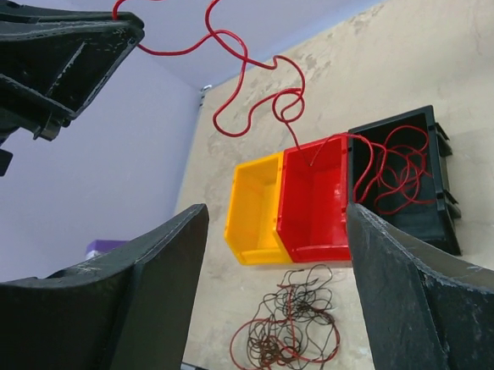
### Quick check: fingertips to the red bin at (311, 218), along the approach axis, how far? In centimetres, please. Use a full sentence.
The remaining forward travel before the fingers are even with the red bin at (311, 218) is 22.1 cm.

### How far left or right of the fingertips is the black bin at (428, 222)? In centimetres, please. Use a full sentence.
Centering the tool tip on the black bin at (428, 222) calls for a sideways translation of 20.1 cm right.

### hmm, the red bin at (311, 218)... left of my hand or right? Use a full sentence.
To center on the red bin at (311, 218), the arm must translate right.

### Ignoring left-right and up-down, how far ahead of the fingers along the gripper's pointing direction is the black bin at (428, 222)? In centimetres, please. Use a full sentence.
The approach depth from the fingertips to the black bin at (428, 222) is about 14.9 cm.

